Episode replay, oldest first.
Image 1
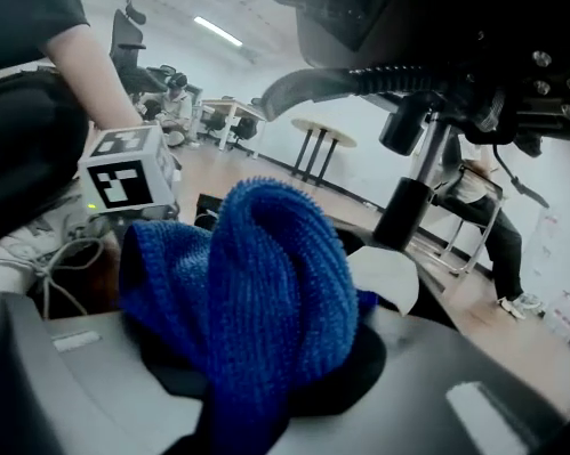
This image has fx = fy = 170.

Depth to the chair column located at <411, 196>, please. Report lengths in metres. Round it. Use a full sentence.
Along the camera's viewing axis, the chair column located at <411, 196> is 0.2 m out.
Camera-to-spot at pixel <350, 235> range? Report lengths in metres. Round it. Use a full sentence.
In this image, the depth of the spot at pixel <350, 235> is roughly 0.2 m.
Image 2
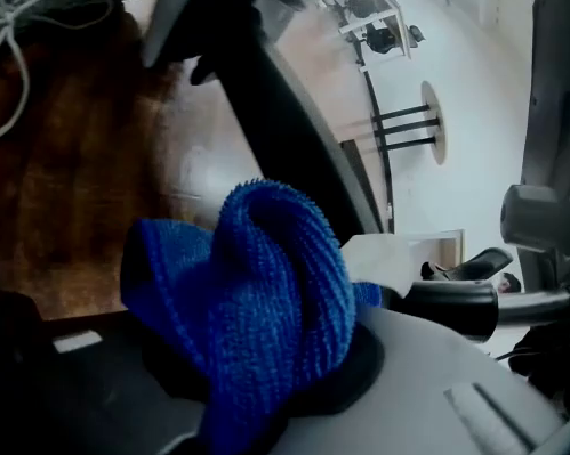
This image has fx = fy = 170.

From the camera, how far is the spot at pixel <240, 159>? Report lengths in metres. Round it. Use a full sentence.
The spot at pixel <240, 159> is at a depth of 0.2 m.
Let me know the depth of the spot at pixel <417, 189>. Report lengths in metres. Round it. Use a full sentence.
From the lens, the spot at pixel <417, 189> is about 1.9 m away.
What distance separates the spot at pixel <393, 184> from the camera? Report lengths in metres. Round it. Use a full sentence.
The camera depth at the spot at pixel <393, 184> is 2.1 m.
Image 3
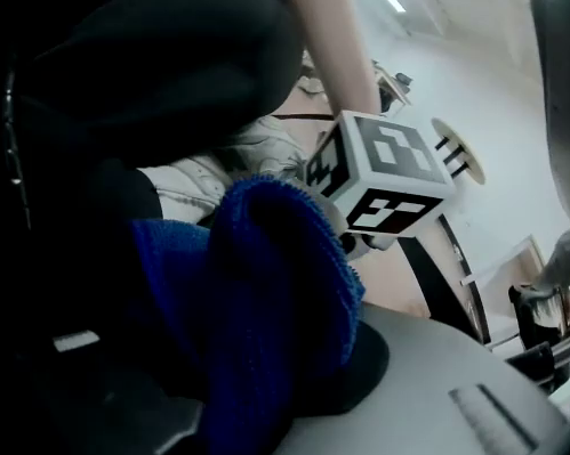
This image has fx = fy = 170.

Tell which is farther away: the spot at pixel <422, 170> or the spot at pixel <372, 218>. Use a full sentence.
Of the spot at pixel <422, 170> and the spot at pixel <372, 218>, the one farther from the camera is the spot at pixel <372, 218>.
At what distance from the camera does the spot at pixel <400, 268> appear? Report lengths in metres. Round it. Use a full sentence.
Seen from the camera, the spot at pixel <400, 268> lies at a depth of 0.4 m.
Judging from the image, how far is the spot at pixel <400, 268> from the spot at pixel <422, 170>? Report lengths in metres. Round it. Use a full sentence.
The 3D distance between the spot at pixel <400, 268> and the spot at pixel <422, 170> comes to 0.4 m.
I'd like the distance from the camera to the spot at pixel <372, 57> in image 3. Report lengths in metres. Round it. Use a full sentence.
From where the picture was taken, the spot at pixel <372, 57> in image 3 is about 2.3 m away.
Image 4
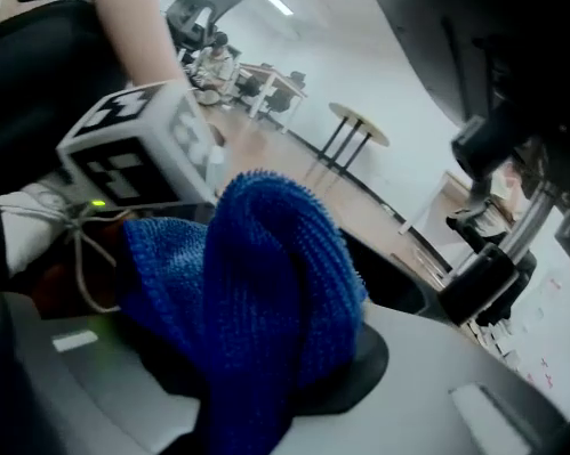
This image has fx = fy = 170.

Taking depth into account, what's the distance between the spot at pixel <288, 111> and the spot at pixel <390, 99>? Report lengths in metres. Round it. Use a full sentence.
Between the spot at pixel <288, 111> and the spot at pixel <390, 99>, the distance is 1.7 m.
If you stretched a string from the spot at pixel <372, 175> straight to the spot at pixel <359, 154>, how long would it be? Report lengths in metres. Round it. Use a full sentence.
The 3D distance between the spot at pixel <372, 175> and the spot at pixel <359, 154> comes to 0.4 m.
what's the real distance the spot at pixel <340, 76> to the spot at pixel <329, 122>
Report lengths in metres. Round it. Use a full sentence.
In the real scene, the spot at pixel <340, 76> and the spot at pixel <329, 122> are separated by 0.9 m, point to point.
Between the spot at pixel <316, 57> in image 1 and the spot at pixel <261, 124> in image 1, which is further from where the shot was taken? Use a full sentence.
Comparing the spot at pixel <261, 124> in image 1 with the spot at pixel <316, 57> in image 1, the object at greater depth is the spot at pixel <261, 124> in image 1.
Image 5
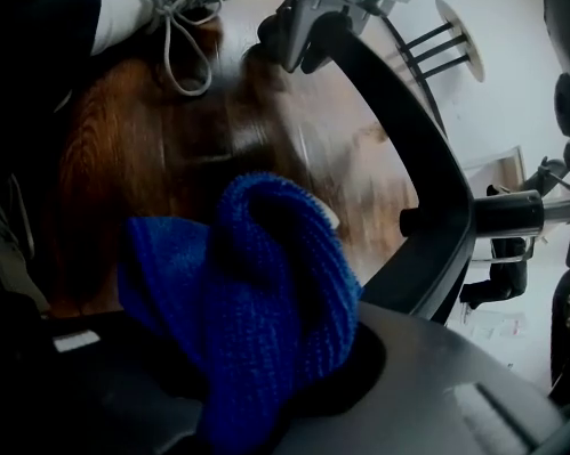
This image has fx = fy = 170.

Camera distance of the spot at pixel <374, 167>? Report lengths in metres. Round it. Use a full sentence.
The spot at pixel <374, 167> has a depth from the camera of 0.3 m.
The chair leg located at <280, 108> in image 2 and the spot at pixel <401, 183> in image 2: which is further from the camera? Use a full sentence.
Of the chair leg located at <280, 108> in image 2 and the spot at pixel <401, 183> in image 2, the one sitting further away is the spot at pixel <401, 183> in image 2.
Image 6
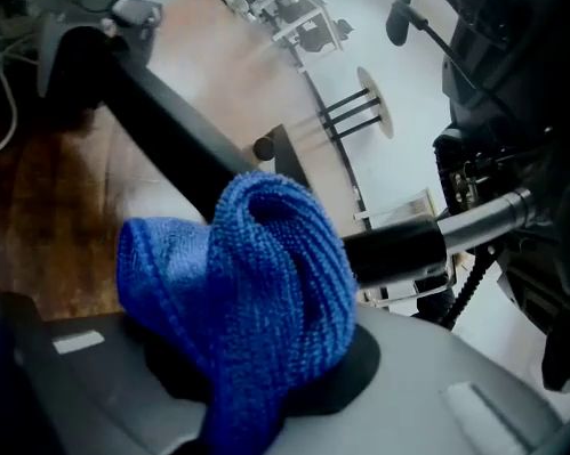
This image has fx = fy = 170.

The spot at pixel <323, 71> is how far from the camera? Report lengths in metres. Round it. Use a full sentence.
From the lens, the spot at pixel <323, 71> is about 2.0 m away.
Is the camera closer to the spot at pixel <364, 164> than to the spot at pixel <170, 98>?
no
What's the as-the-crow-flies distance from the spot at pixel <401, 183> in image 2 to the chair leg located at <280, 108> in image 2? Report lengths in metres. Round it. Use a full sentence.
The direct distance between the spot at pixel <401, 183> in image 2 and the chair leg located at <280, 108> in image 2 works out to 2.5 m.
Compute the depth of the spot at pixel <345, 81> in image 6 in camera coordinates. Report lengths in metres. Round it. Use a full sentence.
The spot at pixel <345, 81> in image 6 sits 2.0 m from the camera.
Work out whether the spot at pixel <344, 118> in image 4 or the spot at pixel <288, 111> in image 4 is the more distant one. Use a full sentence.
Between the spot at pixel <288, 111> in image 4 and the spot at pixel <344, 118> in image 4, the one that lies farther from the camera is the spot at pixel <288, 111> in image 4.
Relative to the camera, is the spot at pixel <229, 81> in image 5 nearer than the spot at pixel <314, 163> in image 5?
yes
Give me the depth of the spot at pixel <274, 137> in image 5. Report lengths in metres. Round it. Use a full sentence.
The distance from the camera to the spot at pixel <274, 137> in image 5 is 0.2 m.
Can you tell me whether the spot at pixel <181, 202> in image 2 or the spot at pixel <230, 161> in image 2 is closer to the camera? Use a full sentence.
Of the spot at pixel <181, 202> in image 2 and the spot at pixel <230, 161> in image 2, the shallower in depth is the spot at pixel <181, 202> in image 2.
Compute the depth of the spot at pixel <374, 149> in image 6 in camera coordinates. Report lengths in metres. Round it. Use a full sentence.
From the lens, the spot at pixel <374, 149> in image 6 is about 2.1 m away.
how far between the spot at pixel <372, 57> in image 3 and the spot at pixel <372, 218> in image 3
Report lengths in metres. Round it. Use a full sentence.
Between the spot at pixel <372, 57> in image 3 and the spot at pixel <372, 218> in image 3, the distance is 4.3 m.
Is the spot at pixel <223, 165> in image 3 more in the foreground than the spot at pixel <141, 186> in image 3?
no
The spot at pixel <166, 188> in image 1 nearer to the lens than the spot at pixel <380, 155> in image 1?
yes
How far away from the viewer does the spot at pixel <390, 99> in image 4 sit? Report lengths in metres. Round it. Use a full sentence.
From the lens, the spot at pixel <390, 99> in image 4 is about 1.9 m away.
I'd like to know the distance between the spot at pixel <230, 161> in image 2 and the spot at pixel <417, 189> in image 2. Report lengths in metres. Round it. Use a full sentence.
The actual distance between the spot at pixel <230, 161> in image 2 and the spot at pixel <417, 189> in image 2 is close to 2.5 m.
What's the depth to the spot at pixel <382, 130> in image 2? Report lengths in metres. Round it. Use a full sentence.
The spot at pixel <382, 130> in image 2 lies at roughly 1.8 m from the camera.
